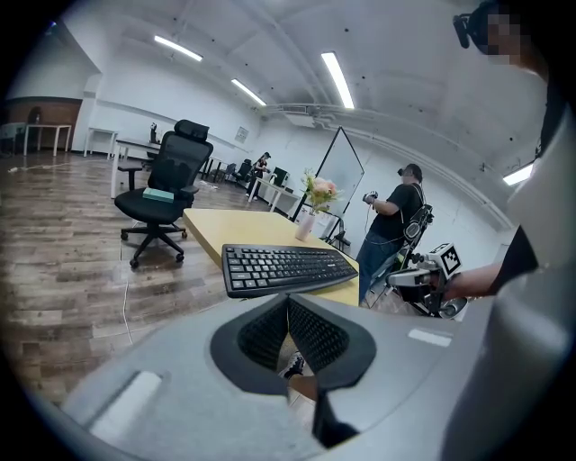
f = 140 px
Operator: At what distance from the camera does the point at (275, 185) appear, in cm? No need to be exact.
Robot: 356 centimeters
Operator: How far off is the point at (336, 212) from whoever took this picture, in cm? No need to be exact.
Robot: 205 centimeters
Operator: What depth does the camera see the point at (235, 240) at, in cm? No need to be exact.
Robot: 40 centimeters
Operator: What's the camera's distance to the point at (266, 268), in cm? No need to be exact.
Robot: 31 centimeters
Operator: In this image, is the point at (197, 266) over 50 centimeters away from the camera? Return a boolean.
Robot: true
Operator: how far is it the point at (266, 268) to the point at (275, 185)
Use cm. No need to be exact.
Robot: 350 centimeters
